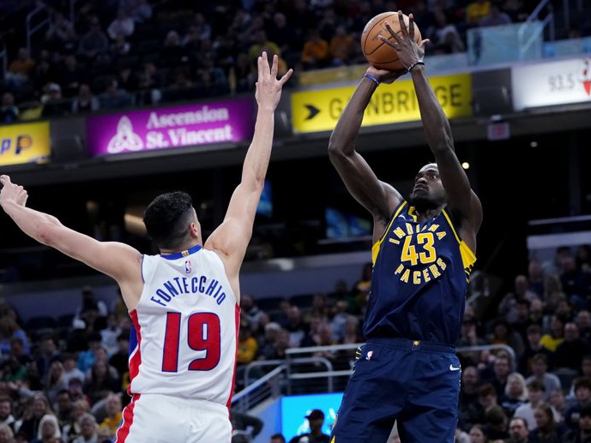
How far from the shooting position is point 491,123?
19.7 meters

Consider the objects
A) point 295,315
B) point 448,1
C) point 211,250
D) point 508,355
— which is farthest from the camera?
point 448,1

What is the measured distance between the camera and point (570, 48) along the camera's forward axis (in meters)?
18.1

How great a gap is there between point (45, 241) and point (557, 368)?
10187mm

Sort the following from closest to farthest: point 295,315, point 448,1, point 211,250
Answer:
point 211,250, point 295,315, point 448,1

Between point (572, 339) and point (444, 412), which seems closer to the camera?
point (444, 412)

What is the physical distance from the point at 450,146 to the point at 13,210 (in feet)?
7.42

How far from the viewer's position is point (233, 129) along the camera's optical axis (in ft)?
66.8

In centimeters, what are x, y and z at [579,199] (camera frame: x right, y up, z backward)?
(543, 43, -2253)

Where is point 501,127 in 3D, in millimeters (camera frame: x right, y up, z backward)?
(3448, 1581, -19743)

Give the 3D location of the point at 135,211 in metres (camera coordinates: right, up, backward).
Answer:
(-3.45, 0.22, -25.63)

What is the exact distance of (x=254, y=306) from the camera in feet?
62.2

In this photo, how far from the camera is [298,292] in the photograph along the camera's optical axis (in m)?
22.4

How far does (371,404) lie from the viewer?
6051 mm

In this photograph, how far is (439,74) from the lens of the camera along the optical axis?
18.6m

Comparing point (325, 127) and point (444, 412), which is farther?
point (325, 127)

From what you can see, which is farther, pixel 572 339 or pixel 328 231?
pixel 328 231

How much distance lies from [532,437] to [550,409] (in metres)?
0.35

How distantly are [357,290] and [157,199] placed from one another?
1353cm

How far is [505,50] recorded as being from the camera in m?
18.4

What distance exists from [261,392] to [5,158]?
8002mm

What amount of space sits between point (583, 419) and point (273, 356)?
5.88m

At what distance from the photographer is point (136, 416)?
529 centimetres
